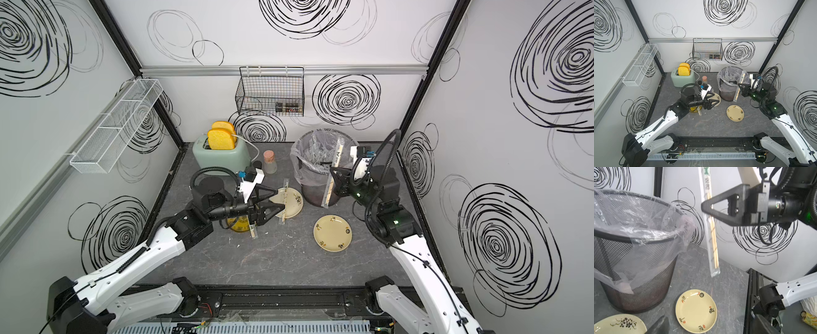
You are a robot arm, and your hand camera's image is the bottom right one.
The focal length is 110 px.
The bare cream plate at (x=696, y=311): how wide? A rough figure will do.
roughly 0.15 metres
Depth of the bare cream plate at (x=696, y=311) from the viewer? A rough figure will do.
roughly 0.42 metres
